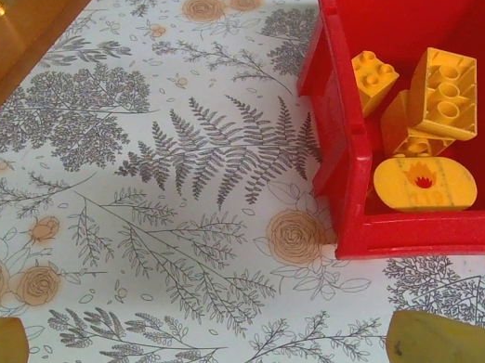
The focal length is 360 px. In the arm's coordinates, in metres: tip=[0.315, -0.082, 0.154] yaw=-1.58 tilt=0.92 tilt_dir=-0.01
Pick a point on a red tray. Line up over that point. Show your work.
Red tray: pixel (393, 18)
Spot straight below the gripper: (205, 361)
Error right in the image: about 0.138 m
Error up in the image: about 0.220 m
Image right, in the arm's axes = (cos(yaw), sin(yaw)) = (cos(-1.58), sin(-1.58)) = (-0.009, -1.000)
Image up, in the arm's axes = (-sin(yaw), cos(yaw)) = (1.000, -0.009)
Move = error right * image right + error up * image up = 0.138 * (-0.009, -1.000) + 0.220 * (1.000, -0.009) = (0.219, -0.140) m
Target = tip + move = (0.315, -0.082) + (0.219, -0.140) = (0.534, -0.222) m
Distance to move = sqrt(0.219^2 + (-0.140)^2) = 0.260 m
Already lined up (within 0.02 m)? 0.260 >= 0.02, so no
